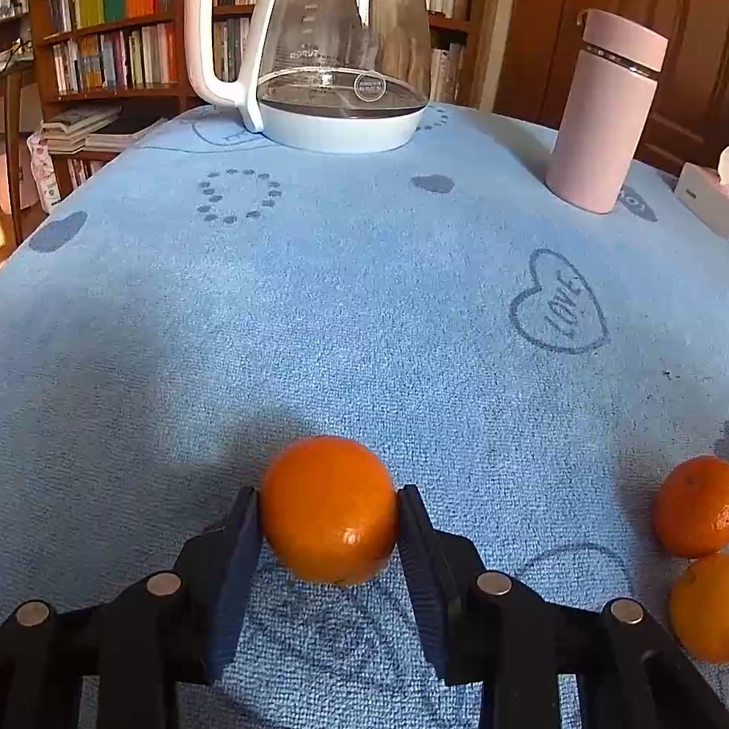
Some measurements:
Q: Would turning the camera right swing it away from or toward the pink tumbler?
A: Toward
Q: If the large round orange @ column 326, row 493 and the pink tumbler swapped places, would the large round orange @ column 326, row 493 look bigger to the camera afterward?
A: No
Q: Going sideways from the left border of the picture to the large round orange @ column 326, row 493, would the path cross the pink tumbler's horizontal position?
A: No
